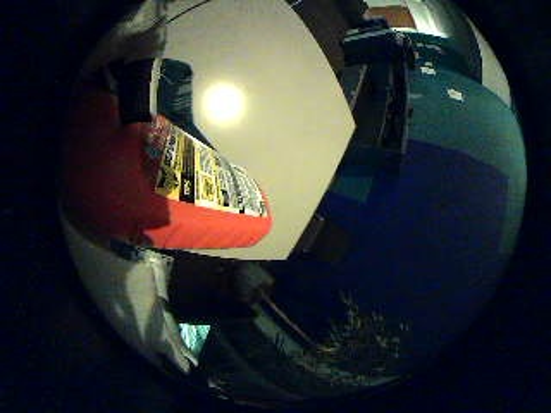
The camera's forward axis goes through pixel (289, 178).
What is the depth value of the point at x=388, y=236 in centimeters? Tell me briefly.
101.0cm.

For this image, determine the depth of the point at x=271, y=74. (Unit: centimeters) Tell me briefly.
30.8cm or so.

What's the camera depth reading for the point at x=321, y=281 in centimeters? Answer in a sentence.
It's about 127.1cm away.

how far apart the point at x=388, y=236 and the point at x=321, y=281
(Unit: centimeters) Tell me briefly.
Estimated: 95.8cm.

